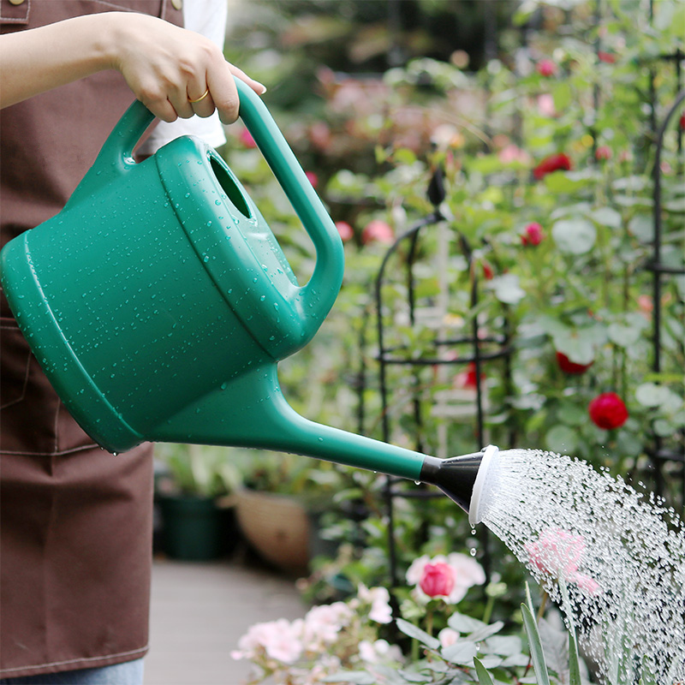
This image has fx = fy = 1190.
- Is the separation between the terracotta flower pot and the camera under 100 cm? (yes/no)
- no
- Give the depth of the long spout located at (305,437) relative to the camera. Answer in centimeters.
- The depth is 80.9 cm.
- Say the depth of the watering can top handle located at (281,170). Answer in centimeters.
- About 80.8 cm from the camera.
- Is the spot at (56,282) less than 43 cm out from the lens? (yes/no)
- no
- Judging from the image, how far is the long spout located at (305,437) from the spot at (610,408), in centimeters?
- About 62.2 cm, straight-line.
